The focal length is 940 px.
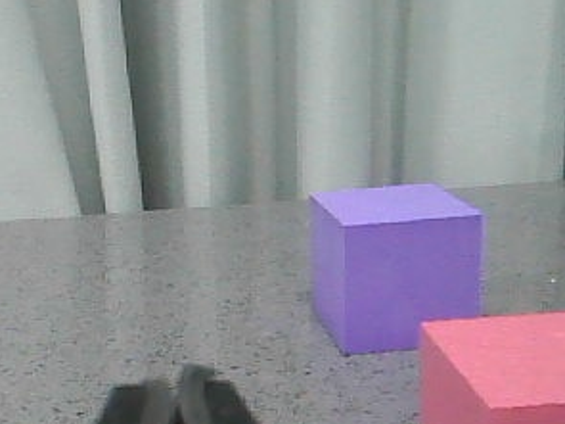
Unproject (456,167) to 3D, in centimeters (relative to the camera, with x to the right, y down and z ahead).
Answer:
(12.7, -3.2, 71.5)

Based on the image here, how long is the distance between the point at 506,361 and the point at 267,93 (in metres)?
0.443

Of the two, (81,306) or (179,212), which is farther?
(179,212)

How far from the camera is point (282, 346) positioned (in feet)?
1.415

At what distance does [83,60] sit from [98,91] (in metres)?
0.028

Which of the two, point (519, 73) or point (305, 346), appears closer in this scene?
point (305, 346)

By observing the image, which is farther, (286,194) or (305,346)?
(286,194)

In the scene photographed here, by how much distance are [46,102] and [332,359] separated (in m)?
0.329

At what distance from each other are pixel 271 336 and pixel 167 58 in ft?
0.952

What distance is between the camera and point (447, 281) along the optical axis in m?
0.421

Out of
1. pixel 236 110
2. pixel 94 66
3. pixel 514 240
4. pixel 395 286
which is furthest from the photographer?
pixel 236 110

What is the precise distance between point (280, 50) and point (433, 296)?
0.310 meters

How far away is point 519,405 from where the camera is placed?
24.8cm

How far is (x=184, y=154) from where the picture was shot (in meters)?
0.682

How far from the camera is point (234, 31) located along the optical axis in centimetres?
66.8

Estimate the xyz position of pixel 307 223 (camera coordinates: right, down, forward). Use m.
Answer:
(0.016, 0.008, 0.629)

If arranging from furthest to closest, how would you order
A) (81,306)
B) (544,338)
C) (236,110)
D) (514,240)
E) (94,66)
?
(236,110), (94,66), (514,240), (81,306), (544,338)

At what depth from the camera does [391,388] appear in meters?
0.389

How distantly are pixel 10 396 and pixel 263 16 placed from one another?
0.376 metres

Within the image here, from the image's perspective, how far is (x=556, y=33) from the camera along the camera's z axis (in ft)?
2.255

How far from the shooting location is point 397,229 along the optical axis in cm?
41.0

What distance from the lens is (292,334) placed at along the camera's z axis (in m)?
0.443

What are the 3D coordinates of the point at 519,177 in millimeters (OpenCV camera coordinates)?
(172, -25, 716)
